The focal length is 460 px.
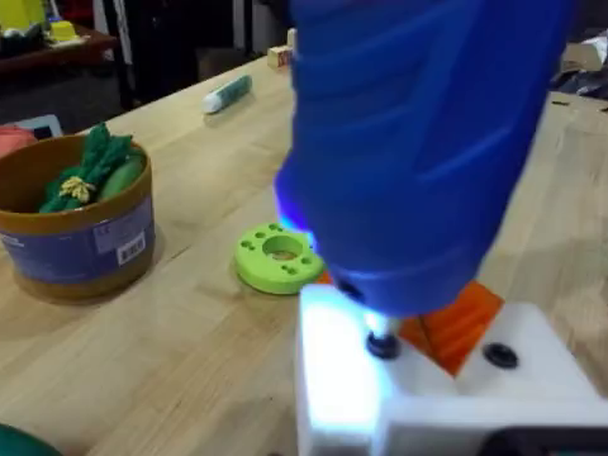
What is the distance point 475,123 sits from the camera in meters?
0.096

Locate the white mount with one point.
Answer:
(435, 380)

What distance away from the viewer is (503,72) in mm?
93

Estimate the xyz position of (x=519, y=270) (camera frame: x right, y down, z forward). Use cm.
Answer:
(20.5, 4.1, 45.1)

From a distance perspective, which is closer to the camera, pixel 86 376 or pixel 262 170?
pixel 86 376

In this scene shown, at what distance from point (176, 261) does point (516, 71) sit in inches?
15.28

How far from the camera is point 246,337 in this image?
367mm

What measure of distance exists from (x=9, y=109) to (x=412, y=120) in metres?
3.492

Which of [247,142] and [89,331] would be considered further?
[247,142]

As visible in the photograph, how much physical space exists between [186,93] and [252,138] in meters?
0.222

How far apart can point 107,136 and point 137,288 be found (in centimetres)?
13.5

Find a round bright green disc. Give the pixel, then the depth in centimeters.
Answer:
[280,257], 44.4 centimeters

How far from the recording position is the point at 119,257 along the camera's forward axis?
1.231 ft

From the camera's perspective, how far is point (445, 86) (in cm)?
9.2

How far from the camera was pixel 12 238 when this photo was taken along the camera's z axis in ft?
1.108

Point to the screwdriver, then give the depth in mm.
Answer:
(422, 139), 96 mm

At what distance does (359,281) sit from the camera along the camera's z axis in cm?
12.6

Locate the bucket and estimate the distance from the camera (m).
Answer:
(67, 222), 0.331 m

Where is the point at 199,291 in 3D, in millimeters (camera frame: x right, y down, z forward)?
(-93, 57, 406)

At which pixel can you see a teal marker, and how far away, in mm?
[226,93], 750 mm

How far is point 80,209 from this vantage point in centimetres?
33.0

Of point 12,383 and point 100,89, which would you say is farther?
point 100,89
